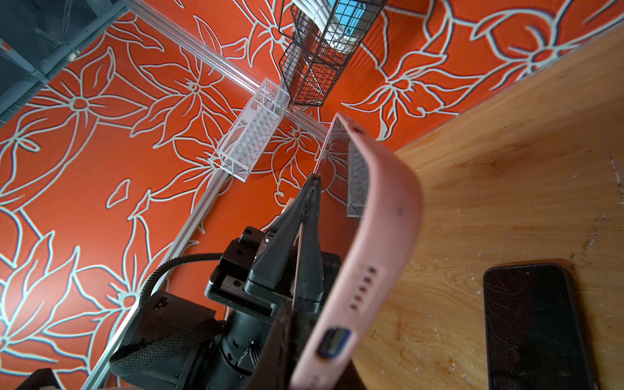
From the hand's current position, the phone located at <538, 347> is to the right.
To point straight at the phone located at <538, 347>, the robot's hand shifts in its camera picture down.
